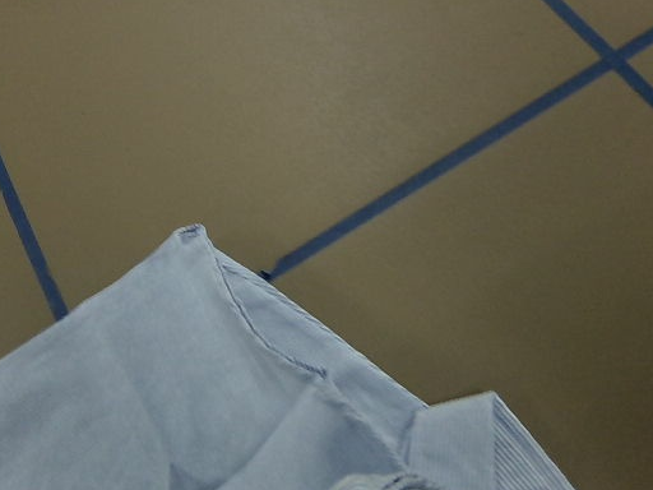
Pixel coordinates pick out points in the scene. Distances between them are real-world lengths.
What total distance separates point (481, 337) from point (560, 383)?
47 millimetres

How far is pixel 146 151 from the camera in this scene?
1.359 ft

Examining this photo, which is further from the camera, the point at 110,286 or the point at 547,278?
the point at 110,286

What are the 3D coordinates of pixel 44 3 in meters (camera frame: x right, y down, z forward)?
(-0.235, -0.201, 0.479)

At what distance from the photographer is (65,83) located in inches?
17.56

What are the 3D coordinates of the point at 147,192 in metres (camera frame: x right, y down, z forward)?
(-0.123, -0.036, 0.402)

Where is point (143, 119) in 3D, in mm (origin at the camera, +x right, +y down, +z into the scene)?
(-133, -92, 424)

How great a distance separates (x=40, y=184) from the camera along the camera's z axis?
1.364 feet

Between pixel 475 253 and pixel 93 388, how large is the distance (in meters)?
0.24

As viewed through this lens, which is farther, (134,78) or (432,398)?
(134,78)

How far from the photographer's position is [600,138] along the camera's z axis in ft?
1.22

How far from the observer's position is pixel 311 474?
31.1 centimetres

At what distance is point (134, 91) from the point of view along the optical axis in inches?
17.11

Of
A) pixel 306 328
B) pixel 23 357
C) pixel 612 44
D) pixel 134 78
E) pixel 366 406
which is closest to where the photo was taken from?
pixel 366 406

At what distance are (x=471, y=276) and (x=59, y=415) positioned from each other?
261mm

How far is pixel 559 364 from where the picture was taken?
1.079ft

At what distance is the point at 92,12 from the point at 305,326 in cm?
32.0

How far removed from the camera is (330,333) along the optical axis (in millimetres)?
340

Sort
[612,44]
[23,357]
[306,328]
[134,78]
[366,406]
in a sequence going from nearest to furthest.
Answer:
[366,406], [306,328], [23,357], [612,44], [134,78]

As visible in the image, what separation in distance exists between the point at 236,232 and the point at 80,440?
15.5 centimetres

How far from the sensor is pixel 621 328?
0.33m

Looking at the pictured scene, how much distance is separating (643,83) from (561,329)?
0.565 ft

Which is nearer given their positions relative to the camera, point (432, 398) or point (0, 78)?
point (432, 398)
